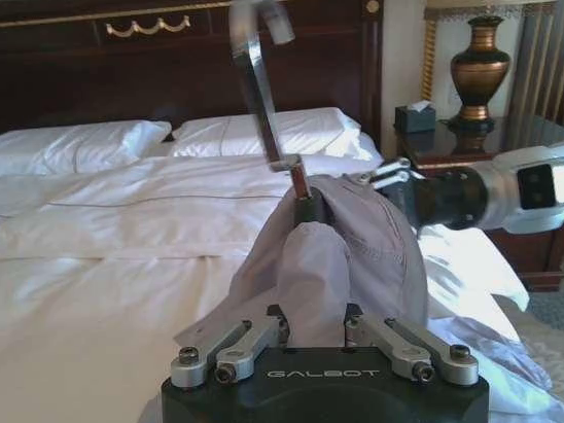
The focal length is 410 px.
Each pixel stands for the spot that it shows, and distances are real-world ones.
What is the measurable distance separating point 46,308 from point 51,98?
140.8 centimetres

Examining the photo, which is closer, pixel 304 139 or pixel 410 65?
pixel 304 139

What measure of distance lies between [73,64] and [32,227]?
1.073 meters

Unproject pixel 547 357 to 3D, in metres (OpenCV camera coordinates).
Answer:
(0.875, 0.483, 1.303)

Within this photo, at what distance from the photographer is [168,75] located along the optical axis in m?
1.776

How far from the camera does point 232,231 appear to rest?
91.2 cm

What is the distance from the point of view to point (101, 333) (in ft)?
2.322

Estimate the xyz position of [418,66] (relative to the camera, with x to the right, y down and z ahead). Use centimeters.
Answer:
(58.9, -62.6, 174.6)

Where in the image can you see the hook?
[257, 60]

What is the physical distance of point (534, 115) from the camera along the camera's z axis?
5.549 feet

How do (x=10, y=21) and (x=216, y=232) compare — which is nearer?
(x=216, y=232)

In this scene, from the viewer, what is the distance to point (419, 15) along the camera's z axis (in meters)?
1.658

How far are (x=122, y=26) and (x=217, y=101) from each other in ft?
1.573

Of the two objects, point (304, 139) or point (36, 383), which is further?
point (304, 139)

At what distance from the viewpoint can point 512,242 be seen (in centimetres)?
151.0

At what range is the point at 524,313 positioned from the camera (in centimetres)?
149.5

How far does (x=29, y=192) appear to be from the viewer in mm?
1215

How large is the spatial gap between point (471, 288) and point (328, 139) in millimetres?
812
